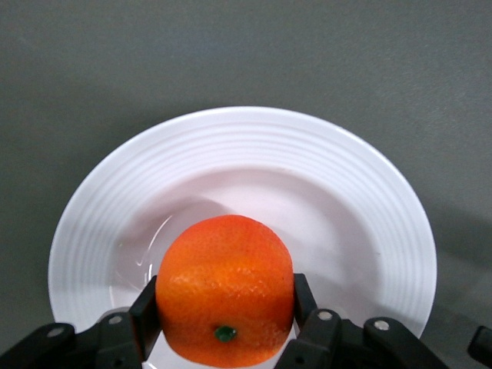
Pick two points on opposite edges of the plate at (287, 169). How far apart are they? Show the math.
True span ≈ 19.6 cm
Edge pixels: (61, 217), (428, 223)
Span in the image = √((428 - 61)² + (223 - 217)²) = 367 px
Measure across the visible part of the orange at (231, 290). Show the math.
True span ≈ 6.0 cm
Edge pixels: (155, 290), (293, 290)
Span in the image = 293 - 155 = 138 px
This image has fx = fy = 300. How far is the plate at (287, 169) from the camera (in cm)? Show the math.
Distance from the camera = focal length × true span / span in the image = 300 × 19.6 / 367 = 16.0 cm
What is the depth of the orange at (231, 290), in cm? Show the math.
Distance from the camera = focal length × true span / span in the image = 300 × 6.0 / 138 = 13.0 cm
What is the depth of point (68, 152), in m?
0.174
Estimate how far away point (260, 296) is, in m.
0.121
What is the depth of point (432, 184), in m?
0.190
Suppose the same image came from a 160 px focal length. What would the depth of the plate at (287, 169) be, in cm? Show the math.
Distance from the camera = focal length × true span / span in the image = 160 × 19.6 / 367 = 8.5 cm
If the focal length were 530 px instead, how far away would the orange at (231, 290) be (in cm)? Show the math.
Distance from the camera = focal length × true span / span in the image = 530 × 6.0 / 138 = 23.0 cm
